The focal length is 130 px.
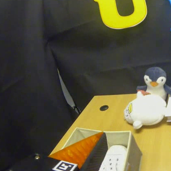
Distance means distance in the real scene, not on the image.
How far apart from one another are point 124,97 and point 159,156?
478mm

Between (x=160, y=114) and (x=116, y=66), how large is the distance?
49.1cm

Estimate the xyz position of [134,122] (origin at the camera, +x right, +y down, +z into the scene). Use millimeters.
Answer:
(188, 174, 496)

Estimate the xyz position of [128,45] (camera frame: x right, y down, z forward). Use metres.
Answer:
(0.246, -0.274, 0.743)

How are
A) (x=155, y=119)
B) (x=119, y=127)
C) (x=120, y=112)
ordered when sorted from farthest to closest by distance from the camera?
1. (x=120, y=112)
2. (x=119, y=127)
3. (x=155, y=119)

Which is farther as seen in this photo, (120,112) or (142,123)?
(120,112)

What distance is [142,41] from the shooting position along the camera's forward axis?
687mm

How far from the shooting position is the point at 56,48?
1.03 metres

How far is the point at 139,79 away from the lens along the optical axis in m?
0.82

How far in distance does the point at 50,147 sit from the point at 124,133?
0.95 meters

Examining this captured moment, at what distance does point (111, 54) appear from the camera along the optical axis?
32.61 inches

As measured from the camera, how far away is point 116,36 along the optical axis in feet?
2.47

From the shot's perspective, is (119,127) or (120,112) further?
(120,112)

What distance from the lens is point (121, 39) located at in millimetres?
746

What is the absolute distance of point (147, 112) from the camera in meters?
0.48

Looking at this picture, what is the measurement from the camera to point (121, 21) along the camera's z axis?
69.0cm

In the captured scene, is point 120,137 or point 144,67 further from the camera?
point 144,67

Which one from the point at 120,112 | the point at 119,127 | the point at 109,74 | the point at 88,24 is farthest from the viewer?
the point at 109,74

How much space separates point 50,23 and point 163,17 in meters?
0.82

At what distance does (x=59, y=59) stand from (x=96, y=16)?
48.1cm

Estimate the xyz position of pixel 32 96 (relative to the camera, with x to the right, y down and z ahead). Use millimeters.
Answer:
(-412, 88, 964)

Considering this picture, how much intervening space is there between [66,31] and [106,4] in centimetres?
35.9

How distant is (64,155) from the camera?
109 millimetres
